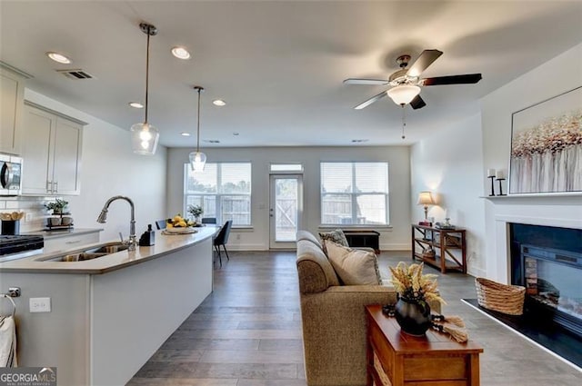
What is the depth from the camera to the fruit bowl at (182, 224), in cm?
314.1
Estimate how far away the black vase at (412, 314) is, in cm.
134.7
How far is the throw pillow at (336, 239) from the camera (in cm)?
284.0
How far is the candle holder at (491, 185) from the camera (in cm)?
328.7
